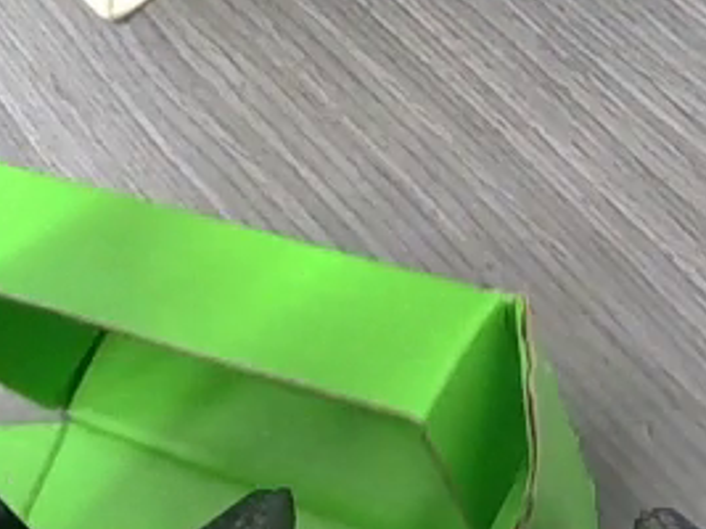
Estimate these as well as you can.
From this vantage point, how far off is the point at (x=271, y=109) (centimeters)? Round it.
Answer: The depth is 27 cm.
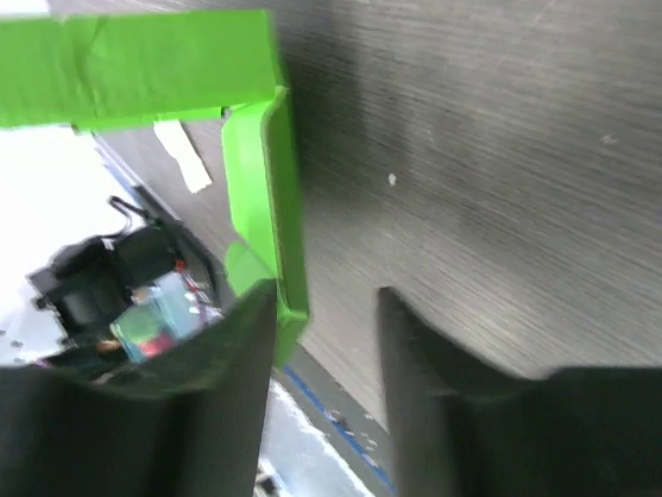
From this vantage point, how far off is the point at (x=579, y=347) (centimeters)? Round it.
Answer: The depth is 14 cm.
